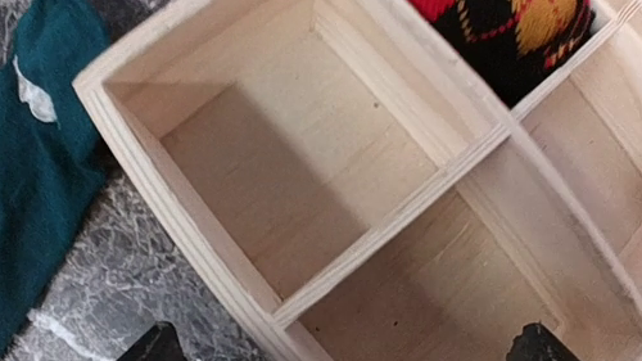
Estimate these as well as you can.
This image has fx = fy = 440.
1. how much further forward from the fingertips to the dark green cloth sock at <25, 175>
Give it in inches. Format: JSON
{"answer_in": 2.6}
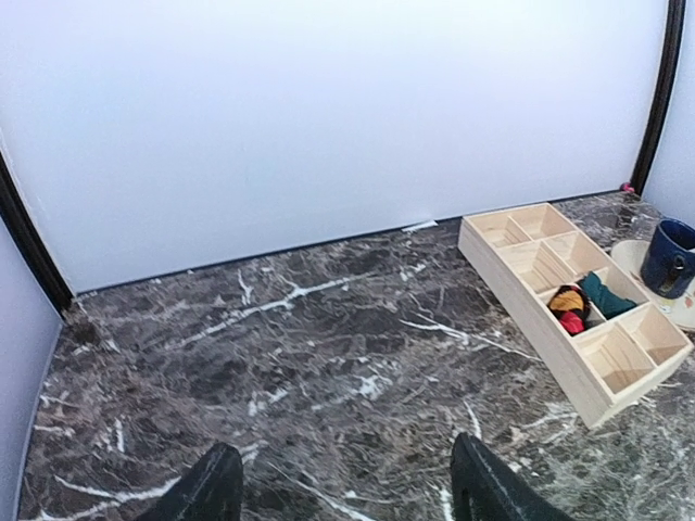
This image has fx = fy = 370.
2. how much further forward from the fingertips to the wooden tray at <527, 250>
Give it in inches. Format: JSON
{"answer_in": 13.8}
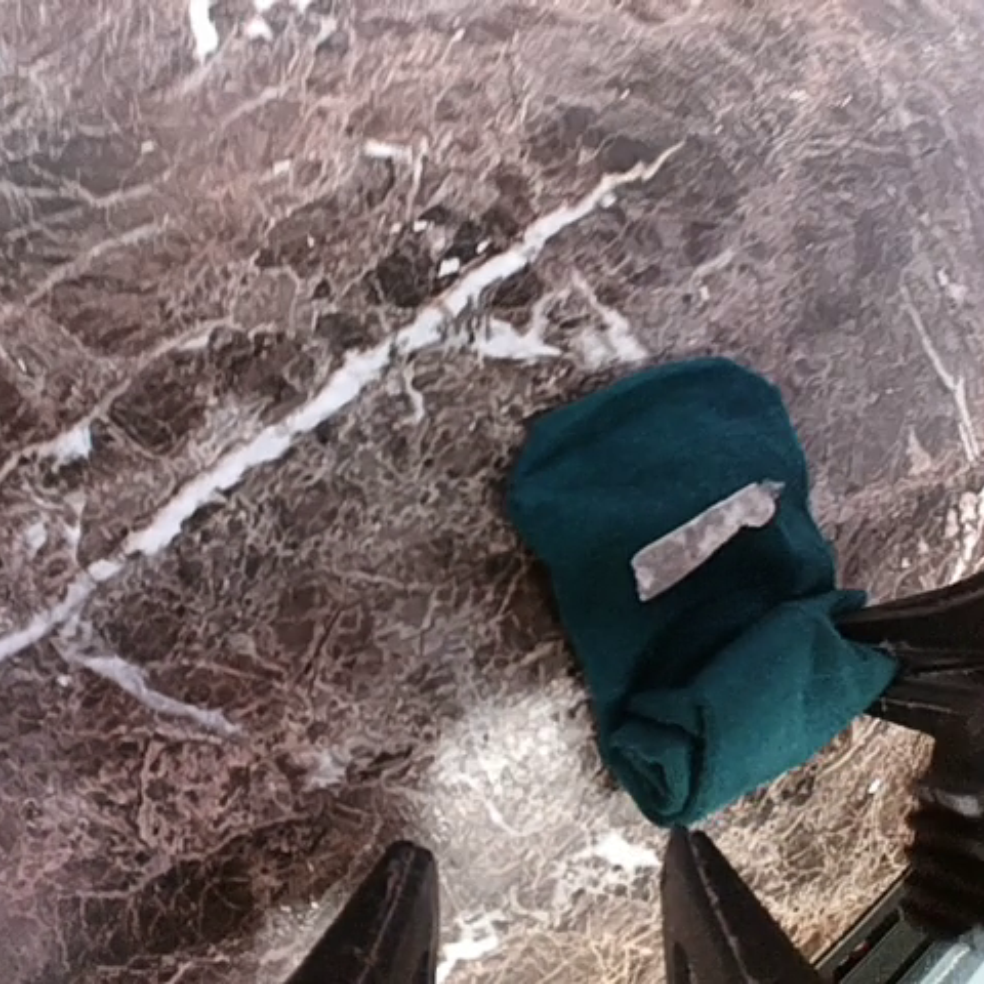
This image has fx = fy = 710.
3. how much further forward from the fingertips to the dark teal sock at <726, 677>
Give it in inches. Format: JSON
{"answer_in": 2.0}
